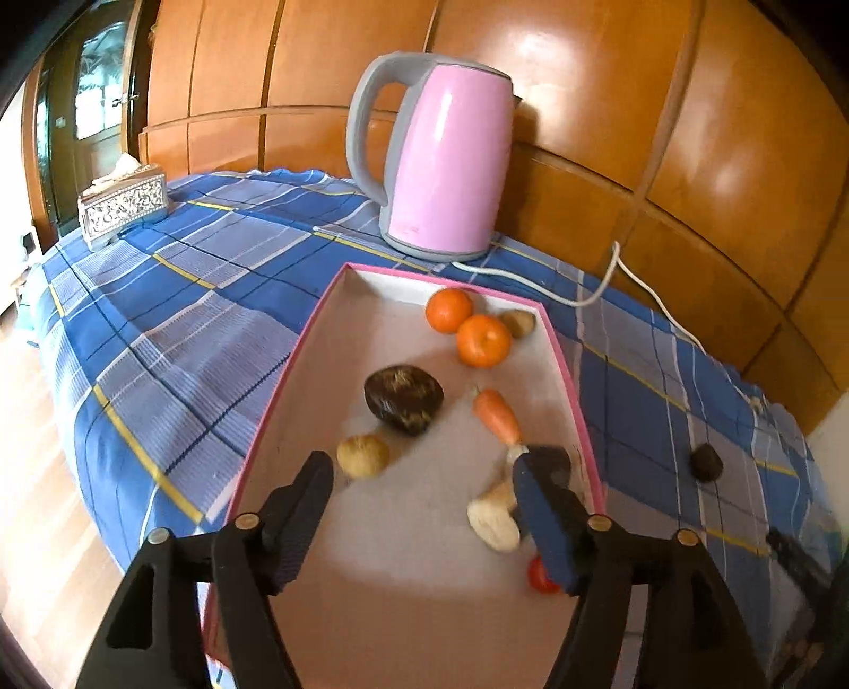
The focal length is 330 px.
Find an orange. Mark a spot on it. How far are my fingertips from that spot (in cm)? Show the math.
Where the fingertips would meet: pixel (421, 453), depth ≈ 13.1 cm
Orange: pixel (484, 341), depth ≈ 23.3 cm
Ahead = object depth − fingertip depth = 23.3 − 13.1 = 10.2 cm
Right of the fingertips ≈ 4.6 cm
Down from the fingertips ≈ -5.5 cm
Distance = √(ahead² + right² + down²) = √(10.2² + 4.6² + (-5.5)²) = 12.5 cm
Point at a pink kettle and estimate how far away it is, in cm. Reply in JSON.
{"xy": [438, 197], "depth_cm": 31.7}
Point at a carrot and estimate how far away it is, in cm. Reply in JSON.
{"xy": [491, 407], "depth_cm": 20.6}
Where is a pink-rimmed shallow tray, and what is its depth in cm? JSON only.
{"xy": [399, 597], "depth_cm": 13.0}
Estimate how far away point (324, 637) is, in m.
0.11
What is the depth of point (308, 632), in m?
0.11
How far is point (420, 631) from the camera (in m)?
0.12
